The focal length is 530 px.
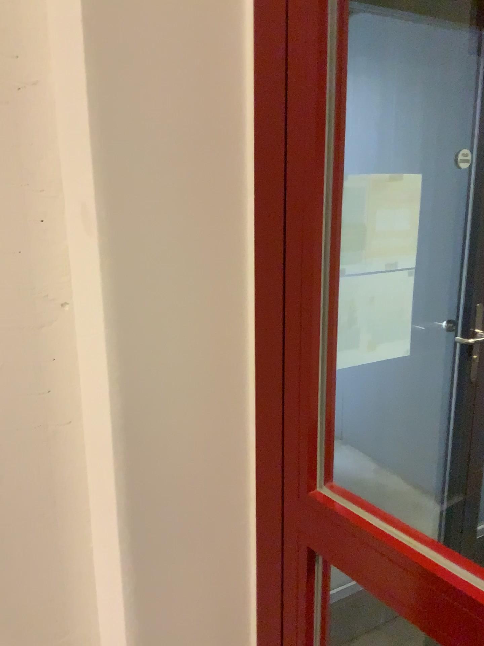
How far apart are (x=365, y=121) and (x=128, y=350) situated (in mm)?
2592

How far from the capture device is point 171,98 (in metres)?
0.73

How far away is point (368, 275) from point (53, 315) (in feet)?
3.78

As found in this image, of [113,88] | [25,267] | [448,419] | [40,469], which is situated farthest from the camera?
[448,419]

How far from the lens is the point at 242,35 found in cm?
78

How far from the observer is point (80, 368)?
2.67ft

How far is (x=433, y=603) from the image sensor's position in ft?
2.12

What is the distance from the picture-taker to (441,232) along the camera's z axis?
1380mm

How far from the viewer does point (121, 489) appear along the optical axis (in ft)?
2.57

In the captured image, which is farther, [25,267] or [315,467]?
[315,467]

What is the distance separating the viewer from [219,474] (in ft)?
2.94

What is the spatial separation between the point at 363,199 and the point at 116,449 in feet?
3.93

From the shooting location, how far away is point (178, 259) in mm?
779

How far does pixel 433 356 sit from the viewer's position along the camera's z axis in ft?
4.66

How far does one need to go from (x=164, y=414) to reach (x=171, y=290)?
0.62ft

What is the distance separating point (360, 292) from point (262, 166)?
98cm

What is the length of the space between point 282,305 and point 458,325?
795mm

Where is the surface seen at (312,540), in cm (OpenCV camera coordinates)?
(11, 34, 82)

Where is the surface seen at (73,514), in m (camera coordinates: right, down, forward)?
(-0.27, 0.32, 0.85)

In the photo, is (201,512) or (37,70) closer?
(37,70)

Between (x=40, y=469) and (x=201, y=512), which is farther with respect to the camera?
(x=201, y=512)

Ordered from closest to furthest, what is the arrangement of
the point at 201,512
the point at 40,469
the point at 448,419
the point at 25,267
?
the point at 25,267, the point at 40,469, the point at 201,512, the point at 448,419

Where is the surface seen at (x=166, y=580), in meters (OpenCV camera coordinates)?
(-0.12, 0.43, 0.87)
